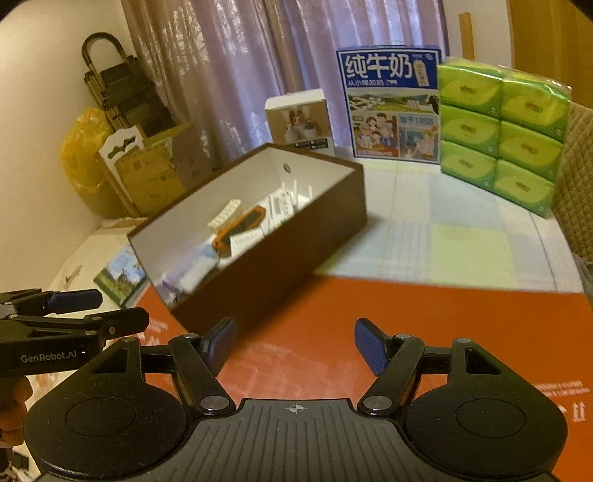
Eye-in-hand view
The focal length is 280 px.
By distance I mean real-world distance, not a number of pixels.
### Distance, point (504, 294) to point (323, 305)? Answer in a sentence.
That's roughly 269 millimeters.

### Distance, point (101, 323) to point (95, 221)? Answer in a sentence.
That's roughly 1695 millimeters.

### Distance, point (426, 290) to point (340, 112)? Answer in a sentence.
That's roughly 1349 millimeters.

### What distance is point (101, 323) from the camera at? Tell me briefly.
Close to 145 millimeters.

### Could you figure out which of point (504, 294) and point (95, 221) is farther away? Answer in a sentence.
That would be point (95, 221).

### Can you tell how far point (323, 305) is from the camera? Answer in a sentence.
I'd say 383 millimeters.

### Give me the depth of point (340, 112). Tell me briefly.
Looks like 1398 millimeters.

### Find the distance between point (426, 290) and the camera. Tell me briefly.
357 millimeters from the camera.

